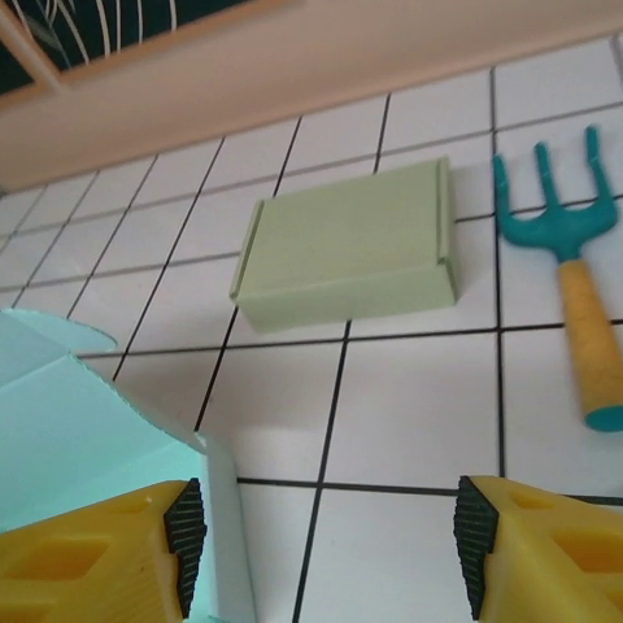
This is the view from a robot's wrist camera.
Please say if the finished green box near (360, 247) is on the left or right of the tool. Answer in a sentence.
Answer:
The finished green box near (360, 247) is positioned to the gripper's right.
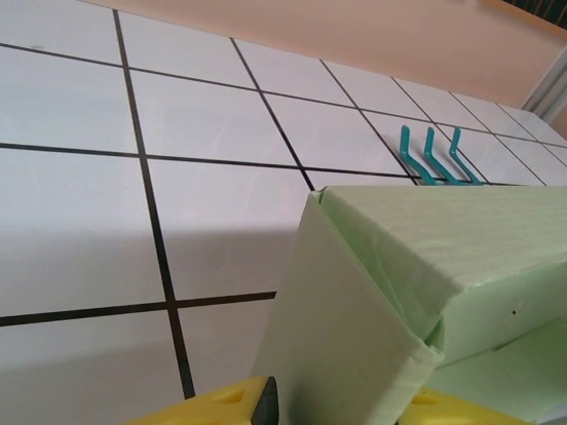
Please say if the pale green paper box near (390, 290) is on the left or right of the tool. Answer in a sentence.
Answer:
The pale green paper box near (390, 290) is positioned to the gripper's right.
